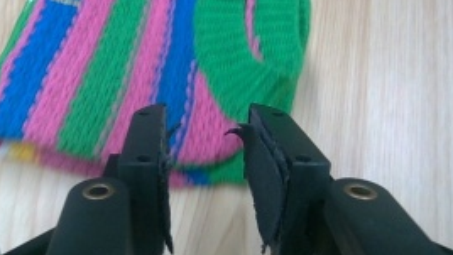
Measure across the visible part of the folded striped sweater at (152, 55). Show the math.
True span ~ 14.3 cm
Edges: (6, 46), (301, 65)
Span in pixels = sqrt((301 - 6)**2 + (65 - 46)**2) = 296 px
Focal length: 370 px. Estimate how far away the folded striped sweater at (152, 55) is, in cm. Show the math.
Depth = focal length * true span / span in pixels = 370 * 14.3 / 296 = 17.9 cm
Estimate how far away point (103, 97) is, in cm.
16.5
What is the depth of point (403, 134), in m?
0.14
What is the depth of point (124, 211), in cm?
6.9
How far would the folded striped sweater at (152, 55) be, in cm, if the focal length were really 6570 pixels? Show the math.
Depth = focal length * true span / span in pixels = 6570 * 14.3 / 296 = 317.4 cm
